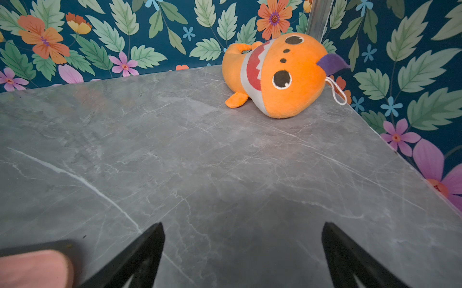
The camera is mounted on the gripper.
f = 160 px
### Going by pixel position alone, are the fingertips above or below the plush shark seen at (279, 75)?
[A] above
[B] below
[B]

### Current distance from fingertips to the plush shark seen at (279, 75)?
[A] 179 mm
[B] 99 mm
[A]

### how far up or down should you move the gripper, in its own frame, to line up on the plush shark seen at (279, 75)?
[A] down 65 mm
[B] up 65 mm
[B]

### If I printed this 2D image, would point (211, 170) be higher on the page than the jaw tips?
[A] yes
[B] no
[A]

